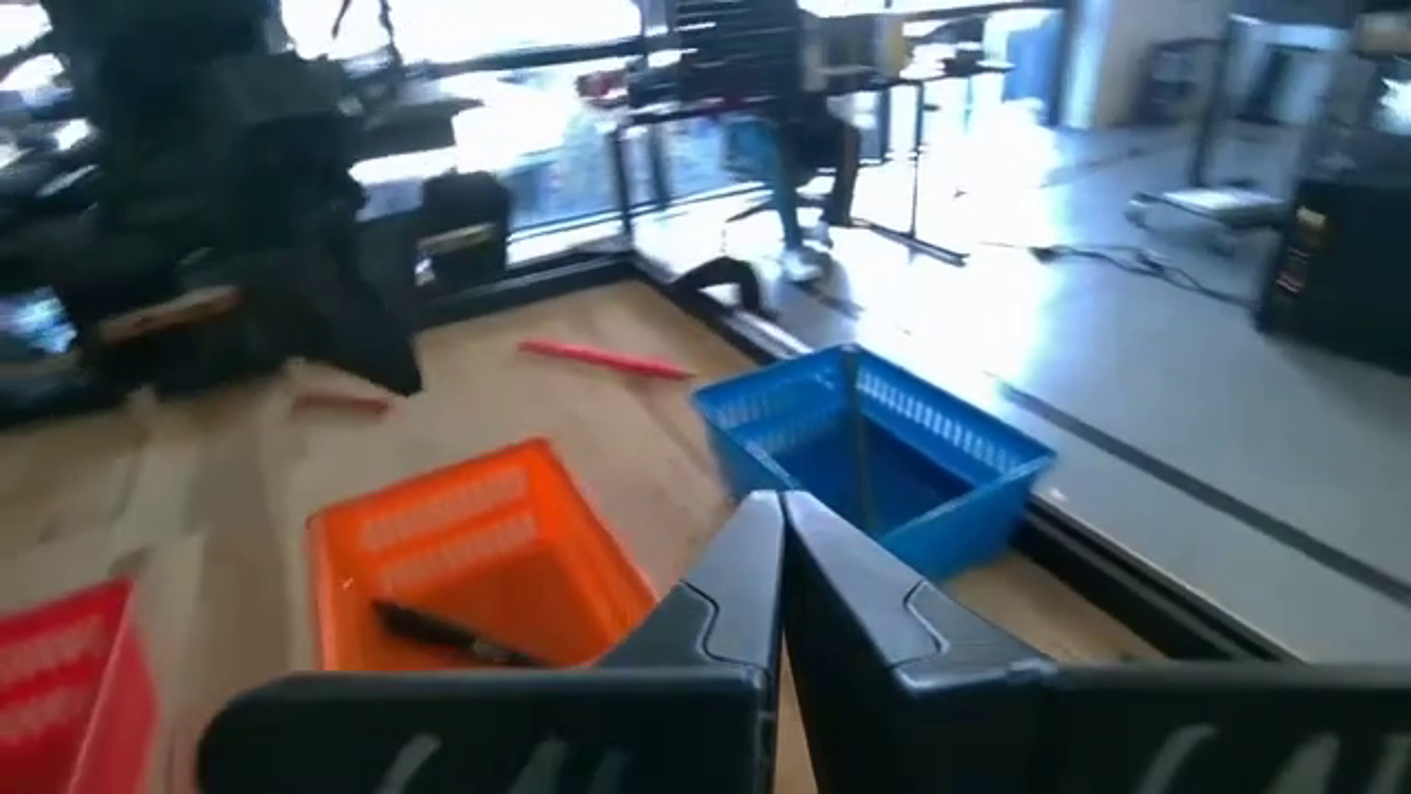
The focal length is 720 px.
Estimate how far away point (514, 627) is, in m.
0.323
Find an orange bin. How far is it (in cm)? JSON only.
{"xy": [477, 543], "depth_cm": 35.6}
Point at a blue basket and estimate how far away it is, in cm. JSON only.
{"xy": [834, 428], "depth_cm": 43.2}
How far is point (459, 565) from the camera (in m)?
0.353
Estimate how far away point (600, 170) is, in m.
3.334
